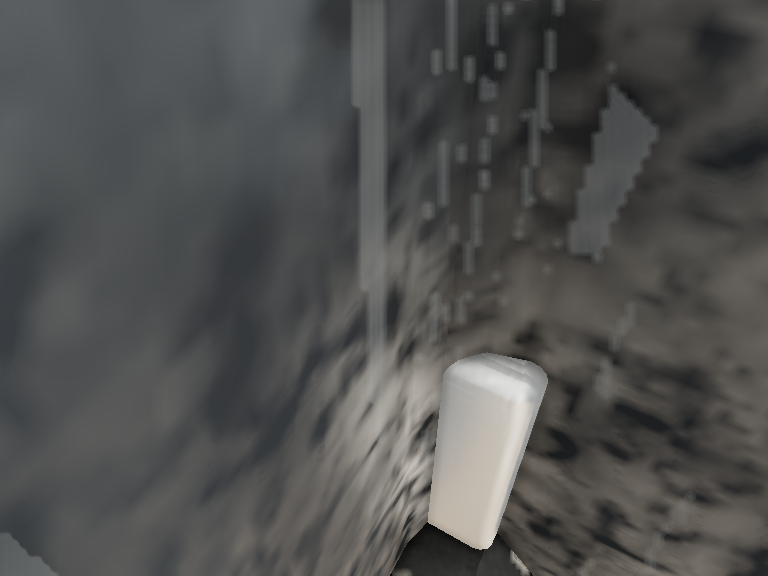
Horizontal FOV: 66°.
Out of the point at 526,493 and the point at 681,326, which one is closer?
the point at 681,326

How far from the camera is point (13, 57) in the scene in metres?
0.06

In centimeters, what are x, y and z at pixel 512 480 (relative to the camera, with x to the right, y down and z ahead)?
(7.2, 10.8, 33.0)

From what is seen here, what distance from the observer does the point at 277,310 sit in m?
0.13

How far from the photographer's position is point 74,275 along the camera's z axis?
0.259 ft

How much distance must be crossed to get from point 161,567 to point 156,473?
0.095ft

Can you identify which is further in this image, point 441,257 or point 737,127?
point 441,257

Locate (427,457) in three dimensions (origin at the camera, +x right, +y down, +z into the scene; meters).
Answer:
(0.025, 0.096, 0.331)

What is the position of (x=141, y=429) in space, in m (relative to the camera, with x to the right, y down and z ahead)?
(-0.043, 0.025, 0.103)

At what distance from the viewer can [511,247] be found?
0.741 feet

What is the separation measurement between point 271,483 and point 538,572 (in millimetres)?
329

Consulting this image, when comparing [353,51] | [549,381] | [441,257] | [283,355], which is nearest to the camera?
[353,51]

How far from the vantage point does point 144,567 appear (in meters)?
0.12

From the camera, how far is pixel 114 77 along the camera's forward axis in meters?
0.07

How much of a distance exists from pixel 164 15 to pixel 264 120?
28 millimetres

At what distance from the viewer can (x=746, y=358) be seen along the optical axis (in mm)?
210

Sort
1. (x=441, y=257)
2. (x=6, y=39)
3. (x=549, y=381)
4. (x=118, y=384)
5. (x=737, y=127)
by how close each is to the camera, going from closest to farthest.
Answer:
(x=6, y=39), (x=118, y=384), (x=737, y=127), (x=441, y=257), (x=549, y=381)

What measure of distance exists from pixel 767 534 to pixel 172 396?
11.01 inches

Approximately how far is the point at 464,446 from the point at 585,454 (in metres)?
0.06

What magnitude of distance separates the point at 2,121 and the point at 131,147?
0.058 feet

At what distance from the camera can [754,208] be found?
0.17m

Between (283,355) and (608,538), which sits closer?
(283,355)

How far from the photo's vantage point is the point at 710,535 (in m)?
0.29
